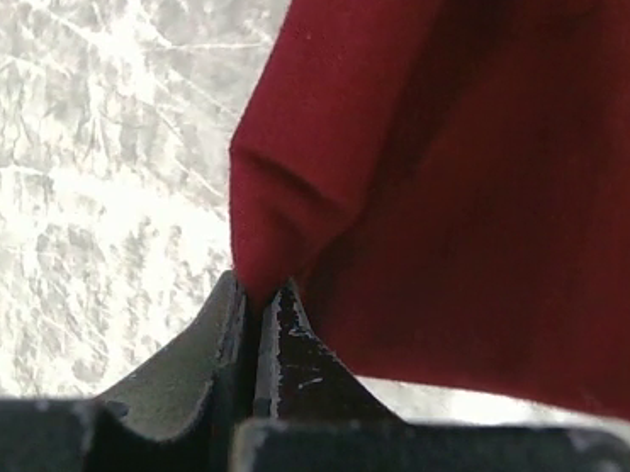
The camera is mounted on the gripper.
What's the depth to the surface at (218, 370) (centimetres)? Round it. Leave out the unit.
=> 9
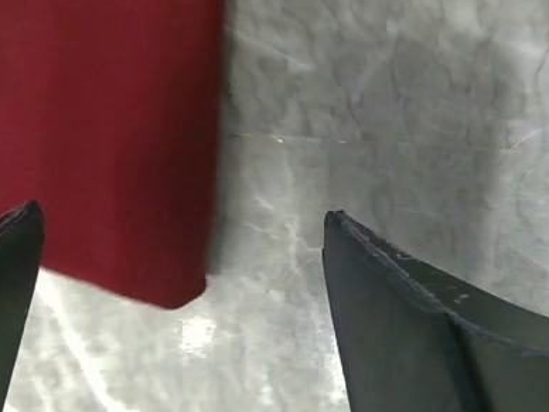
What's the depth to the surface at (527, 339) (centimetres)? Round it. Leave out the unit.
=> 8
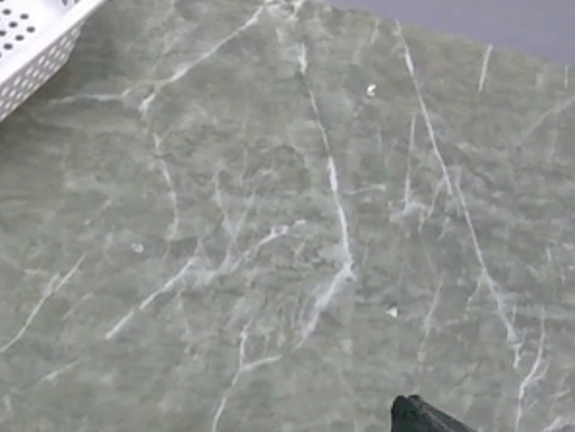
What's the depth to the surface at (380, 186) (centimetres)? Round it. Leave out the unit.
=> 58
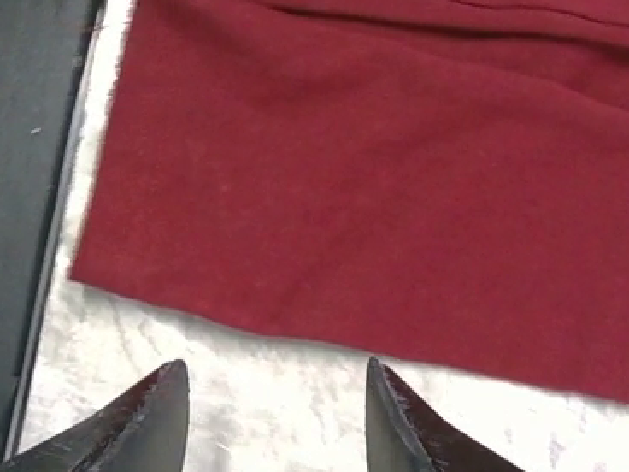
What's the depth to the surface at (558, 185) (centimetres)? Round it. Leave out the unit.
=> 26
